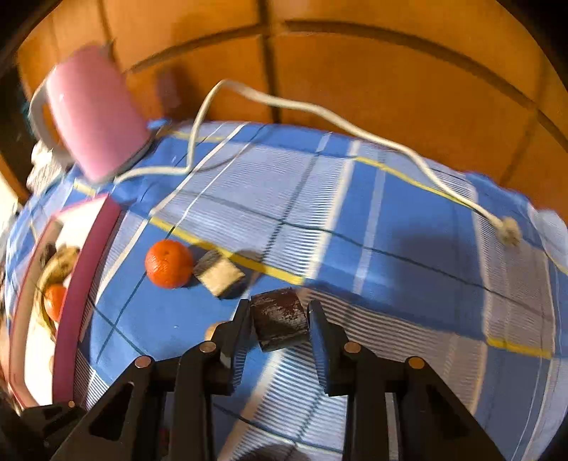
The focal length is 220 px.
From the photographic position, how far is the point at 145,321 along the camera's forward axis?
14.6 centimetres

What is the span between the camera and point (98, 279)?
0.164m

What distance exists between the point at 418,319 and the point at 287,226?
13.3 centimetres

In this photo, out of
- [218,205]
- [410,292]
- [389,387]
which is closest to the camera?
[389,387]

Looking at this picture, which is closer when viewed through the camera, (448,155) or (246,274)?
(246,274)

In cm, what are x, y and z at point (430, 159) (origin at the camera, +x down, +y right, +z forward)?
(-12.3, 21.0, 23.3)

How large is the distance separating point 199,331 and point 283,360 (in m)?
0.064

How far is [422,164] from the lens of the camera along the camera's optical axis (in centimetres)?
20.6

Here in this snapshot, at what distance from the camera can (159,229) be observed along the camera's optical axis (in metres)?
0.191

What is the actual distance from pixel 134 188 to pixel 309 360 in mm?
279

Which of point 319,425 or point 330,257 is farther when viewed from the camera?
point 330,257

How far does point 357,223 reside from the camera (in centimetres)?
18.0

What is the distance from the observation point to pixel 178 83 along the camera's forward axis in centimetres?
28.3

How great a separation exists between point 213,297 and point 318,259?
0.086 m

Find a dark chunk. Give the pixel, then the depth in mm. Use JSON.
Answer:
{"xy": [279, 319], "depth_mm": 112}

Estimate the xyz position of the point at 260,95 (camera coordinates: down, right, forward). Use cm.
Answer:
(-18.3, -2.3, 21.5)

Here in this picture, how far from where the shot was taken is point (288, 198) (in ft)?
0.669

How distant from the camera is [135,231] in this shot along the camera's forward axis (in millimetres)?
191
